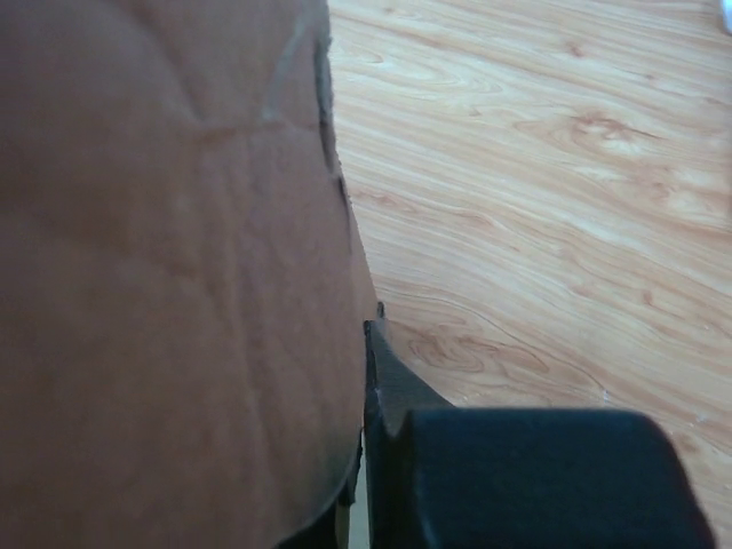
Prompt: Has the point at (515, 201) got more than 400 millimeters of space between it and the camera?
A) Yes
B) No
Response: B)

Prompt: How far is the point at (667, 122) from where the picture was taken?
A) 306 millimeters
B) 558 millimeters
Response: A)

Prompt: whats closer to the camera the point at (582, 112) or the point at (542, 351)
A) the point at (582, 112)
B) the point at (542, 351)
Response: B)

